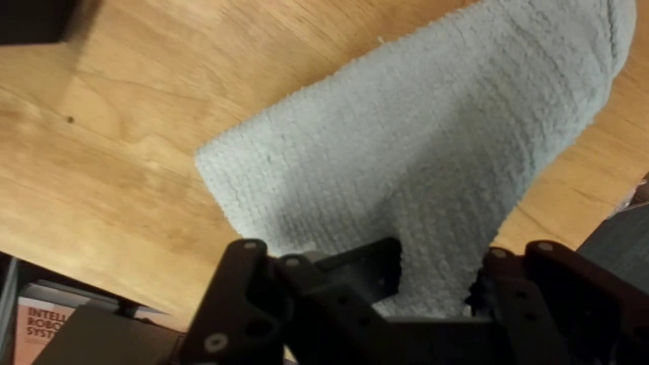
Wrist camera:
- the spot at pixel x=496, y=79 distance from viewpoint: 0.129 metres
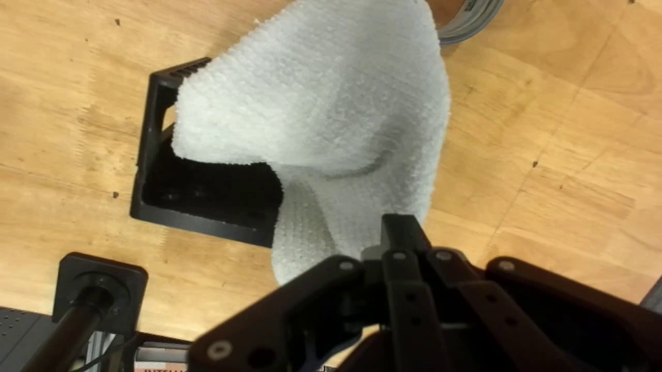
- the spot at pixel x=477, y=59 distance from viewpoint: 0.323 metres
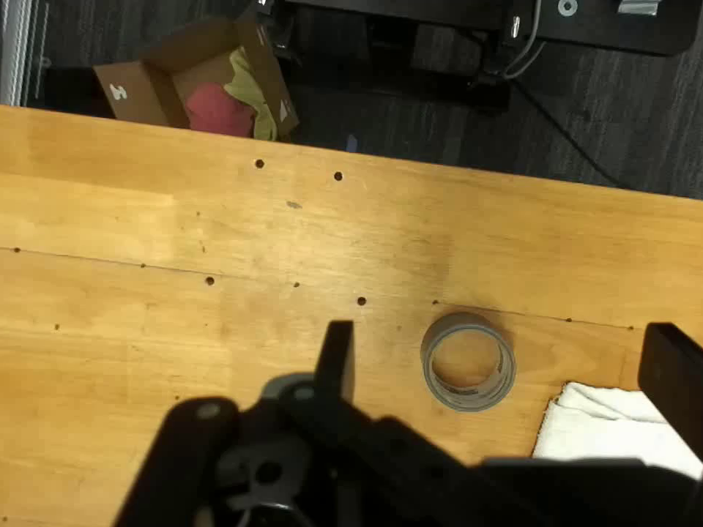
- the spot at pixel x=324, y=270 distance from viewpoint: 0.565 metres
